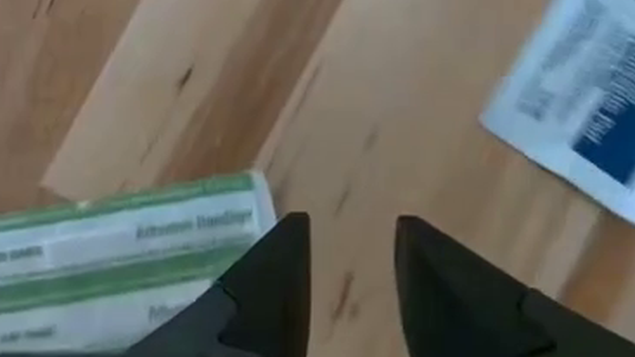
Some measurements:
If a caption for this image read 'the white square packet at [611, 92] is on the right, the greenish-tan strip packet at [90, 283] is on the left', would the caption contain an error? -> No
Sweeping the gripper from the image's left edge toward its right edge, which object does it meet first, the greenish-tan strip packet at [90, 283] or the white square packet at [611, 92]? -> The greenish-tan strip packet
